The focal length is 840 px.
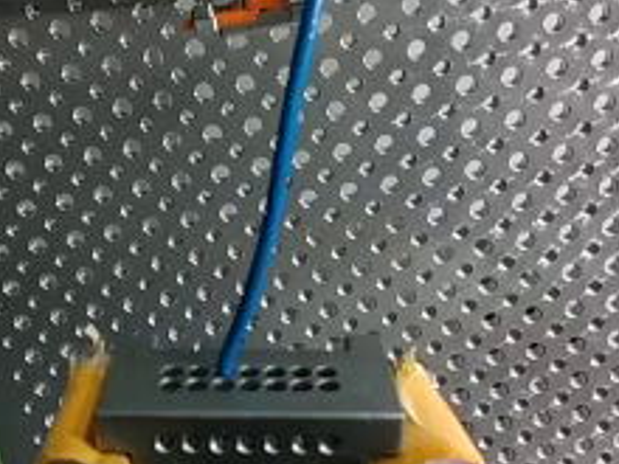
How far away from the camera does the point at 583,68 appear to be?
40.1 centimetres

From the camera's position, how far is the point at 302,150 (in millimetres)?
410

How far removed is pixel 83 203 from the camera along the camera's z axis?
416mm

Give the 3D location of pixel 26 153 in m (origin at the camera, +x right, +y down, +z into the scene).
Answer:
(-0.138, -0.039, 0.406)

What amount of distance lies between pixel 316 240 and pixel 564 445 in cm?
17.6

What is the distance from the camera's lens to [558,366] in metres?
0.45

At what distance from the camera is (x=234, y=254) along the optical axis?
427 millimetres

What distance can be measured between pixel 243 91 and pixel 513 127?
0.13 m

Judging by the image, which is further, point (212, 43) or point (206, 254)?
point (206, 254)

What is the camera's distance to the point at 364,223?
0.42 meters

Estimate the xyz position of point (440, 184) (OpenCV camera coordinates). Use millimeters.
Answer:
(63, -23, 417)

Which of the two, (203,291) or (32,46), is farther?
(203,291)

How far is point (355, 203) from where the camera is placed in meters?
0.42

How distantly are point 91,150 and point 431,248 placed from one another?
17.4cm

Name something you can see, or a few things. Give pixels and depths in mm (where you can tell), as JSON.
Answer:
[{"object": "perforated bench", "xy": [550, 189], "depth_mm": 419}, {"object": "grey connector", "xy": [251, 395]}, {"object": "orange-tipped clip", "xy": [251, 7], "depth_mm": 233}]

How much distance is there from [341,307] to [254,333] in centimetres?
4.7

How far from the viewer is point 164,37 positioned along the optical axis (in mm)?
392
